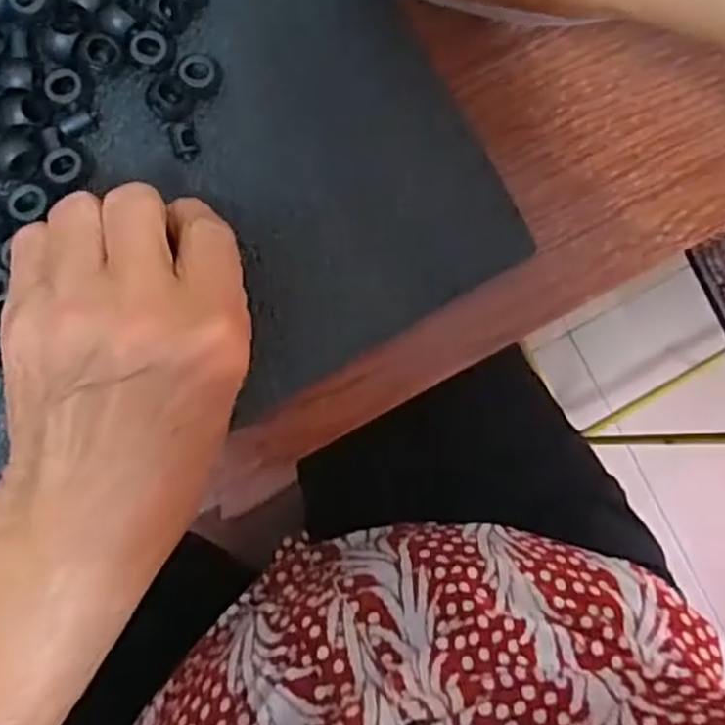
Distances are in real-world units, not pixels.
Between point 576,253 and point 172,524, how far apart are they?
0.193 meters

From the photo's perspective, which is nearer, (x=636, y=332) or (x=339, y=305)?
(x=339, y=305)

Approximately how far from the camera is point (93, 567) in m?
0.227

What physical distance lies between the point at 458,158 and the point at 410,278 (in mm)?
54

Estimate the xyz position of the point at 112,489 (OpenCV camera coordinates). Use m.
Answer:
(-0.071, 0.033, 0.223)

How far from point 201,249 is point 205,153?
0.228 feet

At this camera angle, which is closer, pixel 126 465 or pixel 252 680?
pixel 126 465

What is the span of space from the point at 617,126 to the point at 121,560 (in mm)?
259

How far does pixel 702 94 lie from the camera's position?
319 millimetres

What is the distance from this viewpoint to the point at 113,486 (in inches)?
8.76

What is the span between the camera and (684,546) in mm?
903

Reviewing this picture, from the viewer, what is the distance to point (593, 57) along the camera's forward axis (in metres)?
0.313

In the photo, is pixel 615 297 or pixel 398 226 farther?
pixel 615 297

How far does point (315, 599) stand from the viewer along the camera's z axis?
0.363 metres

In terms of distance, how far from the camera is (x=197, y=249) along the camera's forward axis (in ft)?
0.770

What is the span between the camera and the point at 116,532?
22.7 cm

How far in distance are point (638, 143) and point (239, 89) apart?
7.03 inches

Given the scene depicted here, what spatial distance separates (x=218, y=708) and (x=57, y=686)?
13.6 cm

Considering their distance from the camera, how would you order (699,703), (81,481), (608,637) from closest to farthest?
1. (81,481)
2. (699,703)
3. (608,637)

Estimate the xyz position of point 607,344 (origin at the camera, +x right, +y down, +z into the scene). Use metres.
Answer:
(0.288, -0.030, 0.882)

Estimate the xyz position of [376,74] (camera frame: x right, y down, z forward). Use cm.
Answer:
(0.6, -12.0, 28.6)

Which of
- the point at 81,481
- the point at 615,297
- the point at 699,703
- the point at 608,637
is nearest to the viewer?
the point at 81,481

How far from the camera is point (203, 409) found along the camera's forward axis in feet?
0.738
